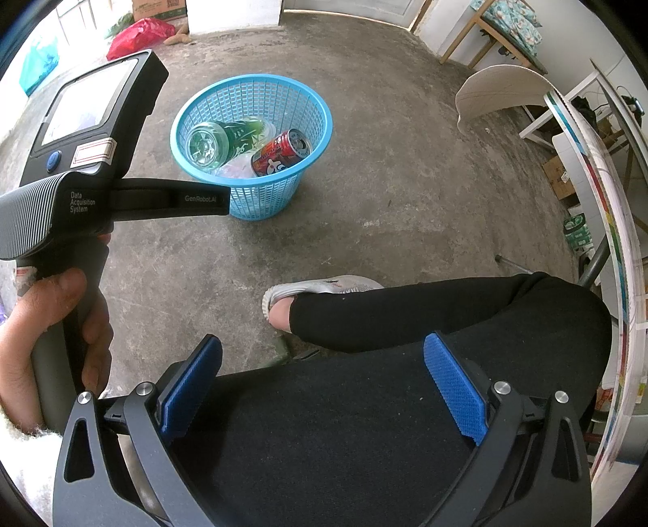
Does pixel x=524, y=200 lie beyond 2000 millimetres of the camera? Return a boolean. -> false
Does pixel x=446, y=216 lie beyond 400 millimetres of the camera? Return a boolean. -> true
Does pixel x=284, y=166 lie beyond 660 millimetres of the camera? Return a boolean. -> false
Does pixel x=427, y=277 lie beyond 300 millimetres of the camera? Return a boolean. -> true
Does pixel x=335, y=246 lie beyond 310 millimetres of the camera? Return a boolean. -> true
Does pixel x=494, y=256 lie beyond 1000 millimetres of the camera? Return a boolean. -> false
